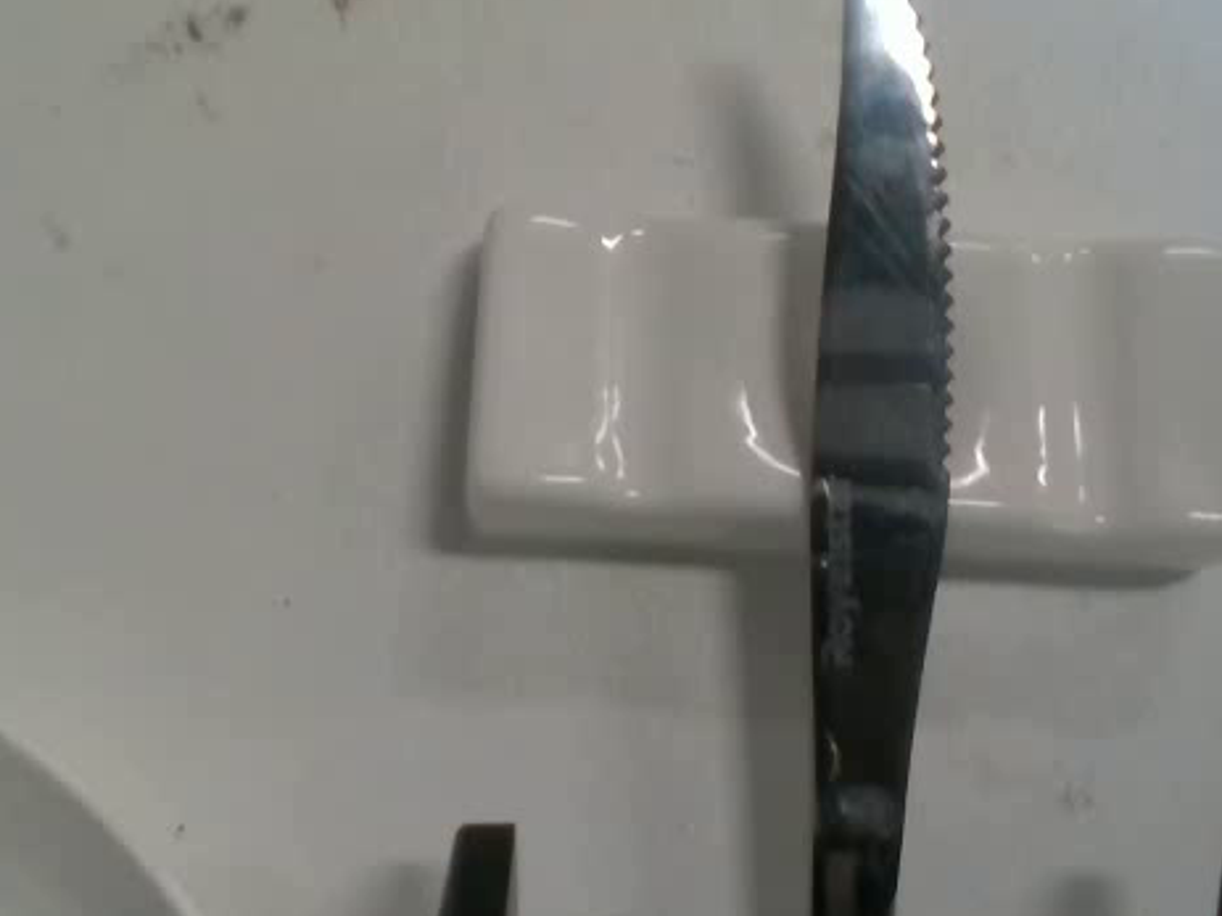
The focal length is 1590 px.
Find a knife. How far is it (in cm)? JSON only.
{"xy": [880, 386], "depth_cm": 20.0}
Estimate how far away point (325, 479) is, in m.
0.218
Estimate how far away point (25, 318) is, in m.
0.219
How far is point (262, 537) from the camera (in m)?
0.217
